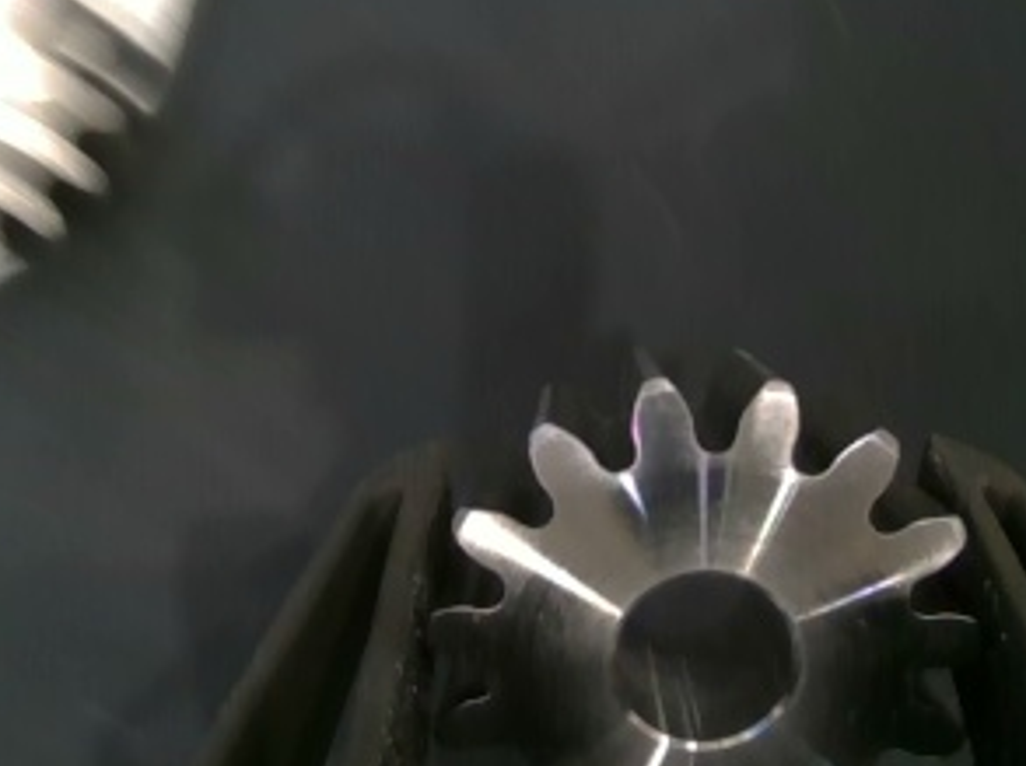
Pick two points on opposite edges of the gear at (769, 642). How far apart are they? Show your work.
Real size ≈ 4.6 cm
Edges: (435, 632), (957, 648)
Size in pixels = √((957 - 435)² + (648 - 632)²) = 522 px
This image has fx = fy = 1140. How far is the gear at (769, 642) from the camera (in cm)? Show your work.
Distance = focal length × real size / size in pixels = 1140 × 4.6 / 522 = 10.0 cm
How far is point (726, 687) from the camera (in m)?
0.10
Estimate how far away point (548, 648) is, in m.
0.10
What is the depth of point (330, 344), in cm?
18.0
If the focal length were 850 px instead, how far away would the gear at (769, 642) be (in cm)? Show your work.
Distance = focal length × real size / size in pixels = 850 × 4.6 / 522 = 7.5 cm
